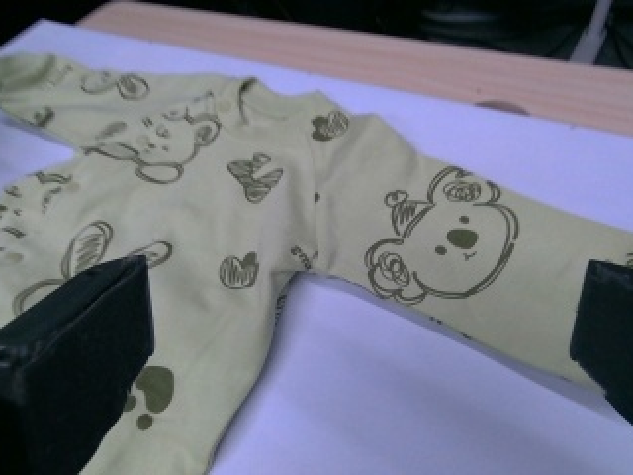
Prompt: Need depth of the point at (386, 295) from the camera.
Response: Around 8.5 inches.

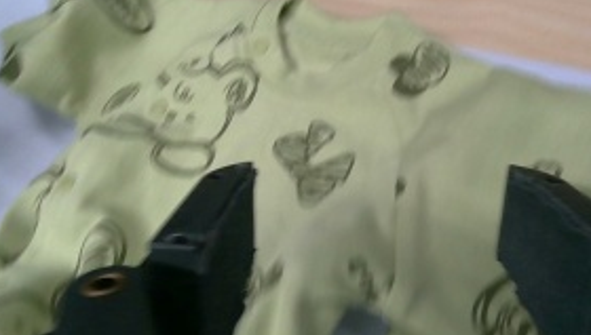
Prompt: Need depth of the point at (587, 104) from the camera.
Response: Around 5.7 inches.

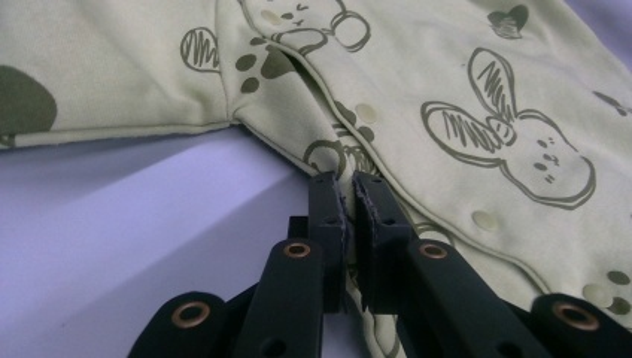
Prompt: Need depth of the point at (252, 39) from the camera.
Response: Around 4.7 inches.

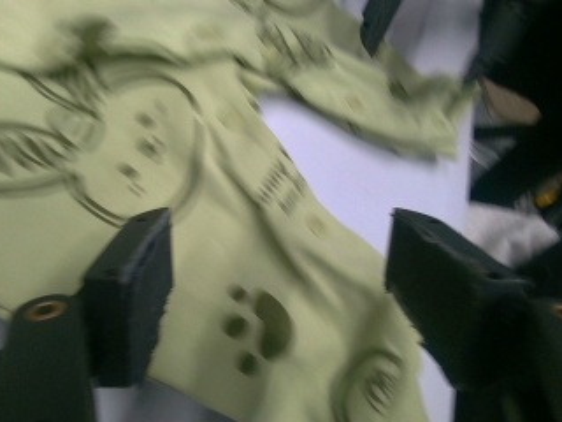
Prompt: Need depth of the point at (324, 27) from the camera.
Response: Around 9.4 inches.

